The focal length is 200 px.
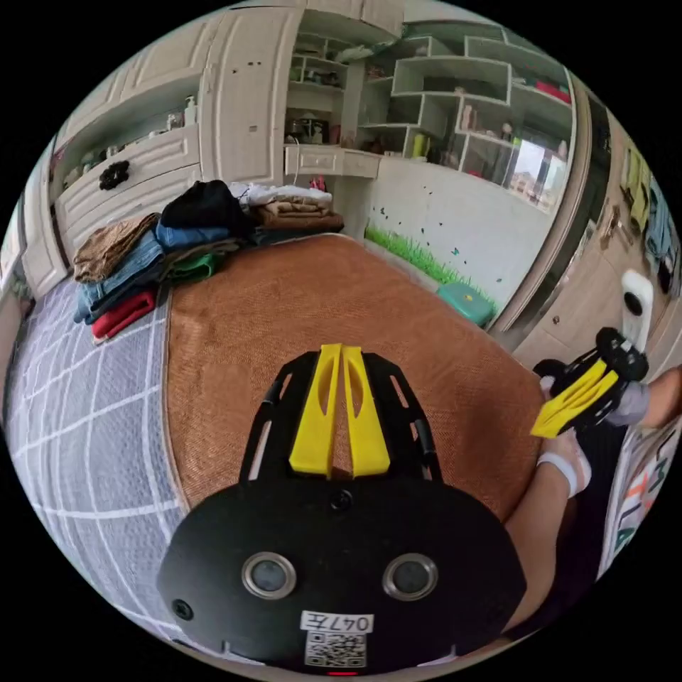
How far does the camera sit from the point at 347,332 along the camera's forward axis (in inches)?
21.65

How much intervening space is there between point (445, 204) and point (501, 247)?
675mm

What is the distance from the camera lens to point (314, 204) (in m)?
0.895

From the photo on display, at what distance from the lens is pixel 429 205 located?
1.635 m

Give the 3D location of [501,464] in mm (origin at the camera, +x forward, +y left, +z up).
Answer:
(309, -352, -261)

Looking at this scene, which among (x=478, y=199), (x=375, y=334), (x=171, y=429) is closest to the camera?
(x=171, y=429)

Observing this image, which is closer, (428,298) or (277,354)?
(277,354)

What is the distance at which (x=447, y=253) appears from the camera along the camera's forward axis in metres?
1.752

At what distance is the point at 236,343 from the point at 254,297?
0.206 m

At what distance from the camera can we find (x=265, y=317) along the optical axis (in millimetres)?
561

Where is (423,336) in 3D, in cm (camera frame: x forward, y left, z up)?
(56.2, -24.0, 3.2)

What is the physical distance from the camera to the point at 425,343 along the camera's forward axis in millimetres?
541

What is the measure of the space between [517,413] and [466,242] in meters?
1.790

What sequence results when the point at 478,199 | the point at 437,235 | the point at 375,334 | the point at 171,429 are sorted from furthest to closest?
the point at 437,235
the point at 478,199
the point at 375,334
the point at 171,429

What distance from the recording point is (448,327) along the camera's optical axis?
0.593 metres

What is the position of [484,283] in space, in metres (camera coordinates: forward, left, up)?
(1.570, -1.358, 0.603)

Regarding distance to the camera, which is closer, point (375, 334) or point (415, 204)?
point (375, 334)

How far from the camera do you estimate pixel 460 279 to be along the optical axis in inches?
69.01

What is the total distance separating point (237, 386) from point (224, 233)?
69.7 centimetres

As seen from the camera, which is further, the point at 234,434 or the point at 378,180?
the point at 378,180

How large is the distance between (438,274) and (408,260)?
42.6cm

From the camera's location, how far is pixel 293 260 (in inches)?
31.54

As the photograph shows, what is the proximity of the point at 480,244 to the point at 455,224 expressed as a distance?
30.5 cm
